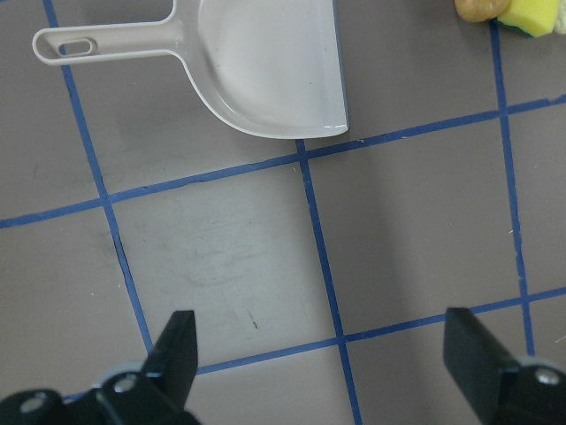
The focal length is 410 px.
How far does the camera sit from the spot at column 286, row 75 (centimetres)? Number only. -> 46.3
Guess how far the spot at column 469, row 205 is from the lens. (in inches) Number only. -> 19.6
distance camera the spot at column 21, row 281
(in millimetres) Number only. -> 501
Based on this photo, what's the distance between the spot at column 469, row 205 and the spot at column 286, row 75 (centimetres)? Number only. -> 26.6
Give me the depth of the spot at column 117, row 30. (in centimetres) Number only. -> 37.8
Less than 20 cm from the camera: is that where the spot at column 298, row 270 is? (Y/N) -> N
